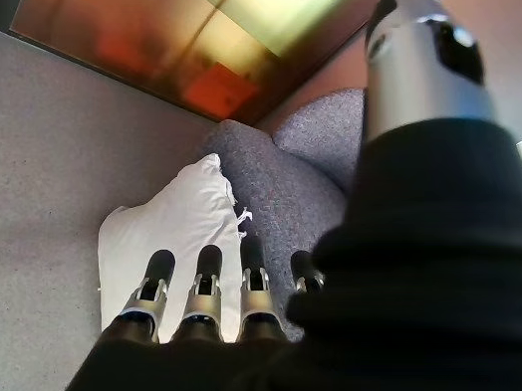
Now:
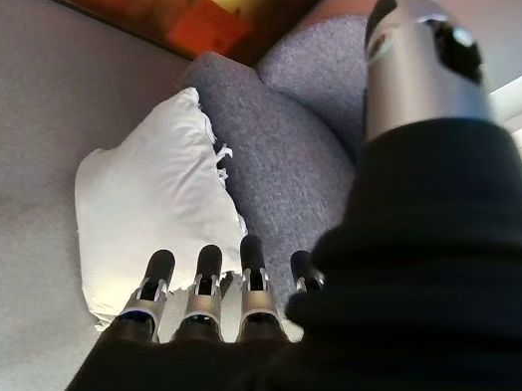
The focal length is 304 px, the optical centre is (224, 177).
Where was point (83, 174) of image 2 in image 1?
[106, 231]
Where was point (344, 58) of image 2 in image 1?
[350, 125]
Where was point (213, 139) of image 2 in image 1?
[234, 202]
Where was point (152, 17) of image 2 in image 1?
[170, 79]
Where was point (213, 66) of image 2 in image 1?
[233, 133]
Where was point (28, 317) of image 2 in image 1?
[48, 384]
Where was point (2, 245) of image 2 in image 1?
[27, 305]
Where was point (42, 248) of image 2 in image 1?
[64, 308]
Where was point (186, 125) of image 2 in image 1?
[211, 190]
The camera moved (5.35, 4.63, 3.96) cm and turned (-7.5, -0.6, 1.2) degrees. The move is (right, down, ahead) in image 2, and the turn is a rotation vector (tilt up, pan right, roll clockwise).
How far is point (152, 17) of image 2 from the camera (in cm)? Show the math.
Match in image 1: (170, 79)
Lens distortion: small
Without the rotation = (170, 79) rotated by (7.5, 0.6, -1.2) degrees = (168, 34)
Shift in y = 34 − 17 = 17 px
Pixels from centre = 34 − 177 = -143 px
Depth = (focal length × move down − pixels from centre × move ahead) ÷ shift = (304 × 4.63 − (-143) × 3.96) ÷ 17 = (1407.52 − (-566.28)) ÷ 17 = 1973.8 ÷ 17 = 116.1 cm
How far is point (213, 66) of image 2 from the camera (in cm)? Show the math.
Match in image 1: (233, 133)
Lens distortion: small
Without the rotation = (233, 133) rotated by (7.5, 0.6, -1.2) degrees = (235, 91)
Shift in y = 91 − 66 = 25 px
Pixels from centre = 91 − 177 = -86 px
Depth = (focal length × move down − pixels from centre × move ahead) ÷ shift = (304 × 4.63 − (-86) × 3.96) ÷ 25 = (1407.52 − (-340.56)) ÷ 25 = 1748.08 ÷ 25 = 69.9 cm
